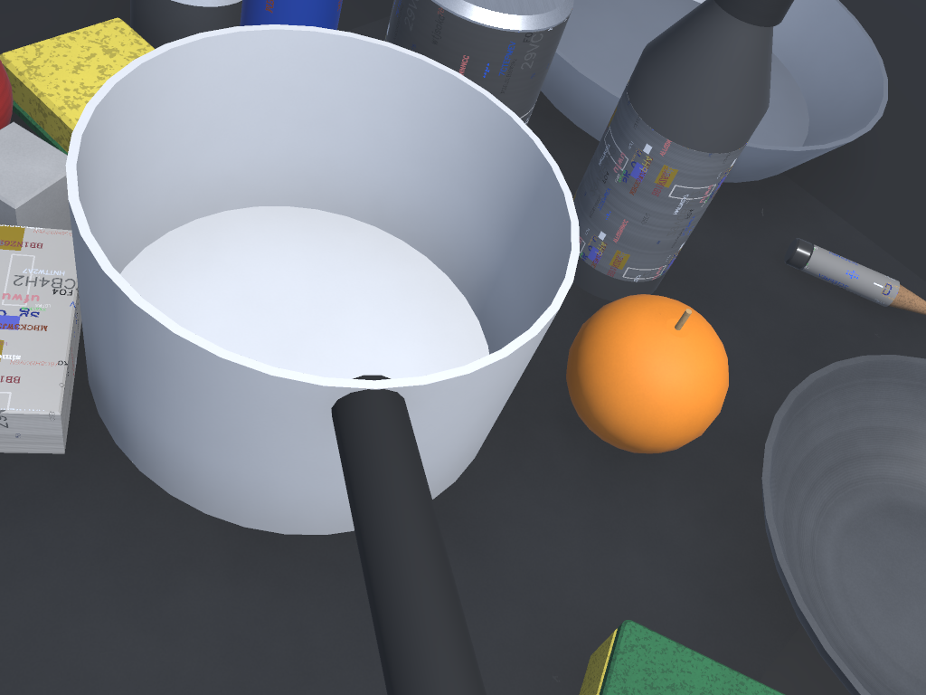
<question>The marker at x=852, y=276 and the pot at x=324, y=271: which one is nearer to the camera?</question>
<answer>The closer one is the pot.</answer>
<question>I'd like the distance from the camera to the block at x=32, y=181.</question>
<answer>The block at x=32, y=181 sits about 36.9 centimetres away.</answer>
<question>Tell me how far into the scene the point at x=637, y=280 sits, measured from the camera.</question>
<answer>Estimated at 45.1 centimetres.</answer>
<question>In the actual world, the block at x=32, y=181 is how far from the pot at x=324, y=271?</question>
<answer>About 12.0 centimetres, straight-line.</answer>
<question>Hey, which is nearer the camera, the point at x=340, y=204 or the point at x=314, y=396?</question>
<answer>The point at x=314, y=396 is nearer the lens.</answer>
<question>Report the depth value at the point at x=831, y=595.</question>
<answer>It's 38.4 centimetres away.</answer>
